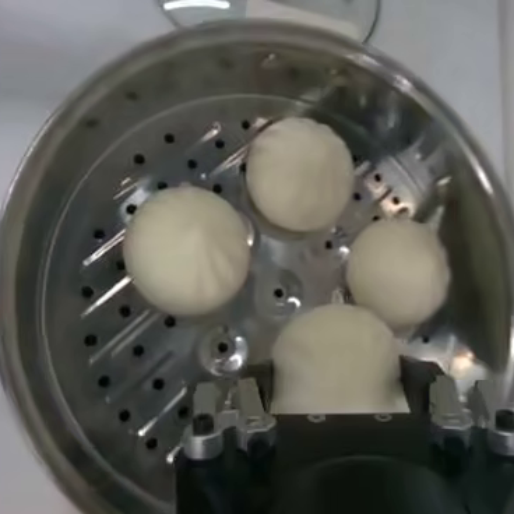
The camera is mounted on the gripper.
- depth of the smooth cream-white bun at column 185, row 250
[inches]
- roughly 9.9 in
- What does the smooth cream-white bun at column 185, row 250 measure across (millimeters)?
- roughly 67 mm
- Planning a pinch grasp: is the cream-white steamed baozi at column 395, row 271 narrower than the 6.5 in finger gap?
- yes
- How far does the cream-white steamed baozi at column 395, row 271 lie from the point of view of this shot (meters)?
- roughly 0.291 m
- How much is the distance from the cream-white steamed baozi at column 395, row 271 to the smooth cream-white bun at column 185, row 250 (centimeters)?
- roughly 12.9 cm
